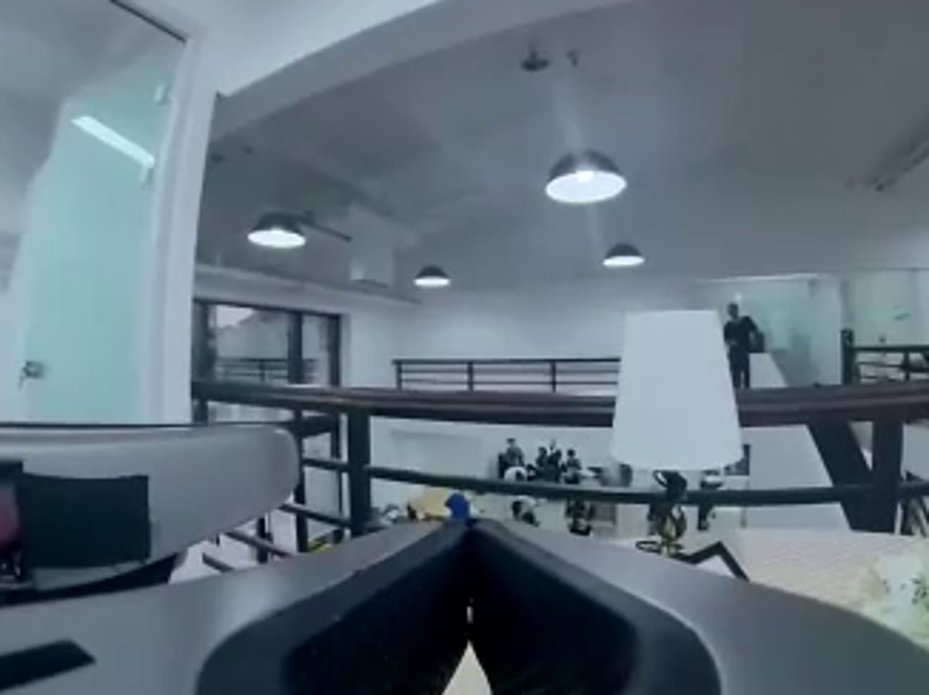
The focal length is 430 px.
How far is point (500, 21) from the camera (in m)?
1.175
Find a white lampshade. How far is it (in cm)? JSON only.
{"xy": [676, 403], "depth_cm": 42.3}
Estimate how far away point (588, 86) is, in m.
2.967
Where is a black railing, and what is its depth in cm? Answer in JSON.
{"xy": [765, 408], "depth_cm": 76.4}
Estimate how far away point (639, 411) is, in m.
0.448
